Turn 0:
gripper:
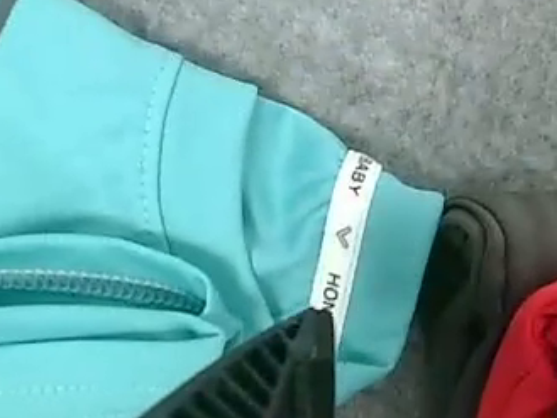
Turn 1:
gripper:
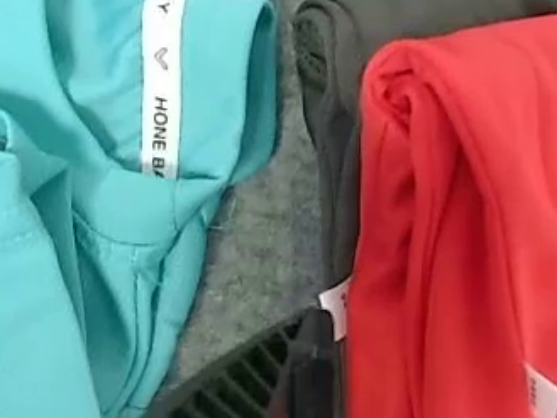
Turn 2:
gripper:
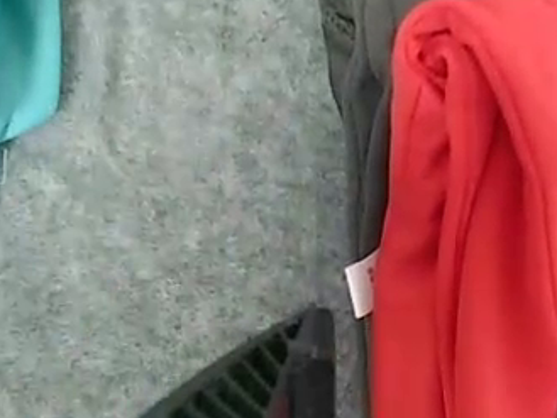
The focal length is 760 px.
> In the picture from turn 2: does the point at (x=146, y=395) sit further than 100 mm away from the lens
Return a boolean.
True
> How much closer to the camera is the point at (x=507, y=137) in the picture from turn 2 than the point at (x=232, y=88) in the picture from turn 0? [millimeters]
42 mm.
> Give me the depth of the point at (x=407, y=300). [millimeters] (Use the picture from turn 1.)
172 mm.
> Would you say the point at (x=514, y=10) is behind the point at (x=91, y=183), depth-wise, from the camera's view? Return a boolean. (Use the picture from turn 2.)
False
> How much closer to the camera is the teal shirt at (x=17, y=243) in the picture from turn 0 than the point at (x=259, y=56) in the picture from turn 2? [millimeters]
30 mm.
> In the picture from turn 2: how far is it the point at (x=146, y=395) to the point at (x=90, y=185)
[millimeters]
56 mm.
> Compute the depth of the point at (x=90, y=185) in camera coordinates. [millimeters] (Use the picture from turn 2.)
204 mm.
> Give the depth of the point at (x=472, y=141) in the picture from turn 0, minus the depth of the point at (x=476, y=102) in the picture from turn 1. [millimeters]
68 mm.
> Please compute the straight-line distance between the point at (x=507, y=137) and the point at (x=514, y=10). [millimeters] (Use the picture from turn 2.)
32 mm.
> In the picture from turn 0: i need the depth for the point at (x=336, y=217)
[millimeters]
187 mm.
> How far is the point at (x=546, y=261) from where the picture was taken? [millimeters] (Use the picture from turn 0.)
182 mm.
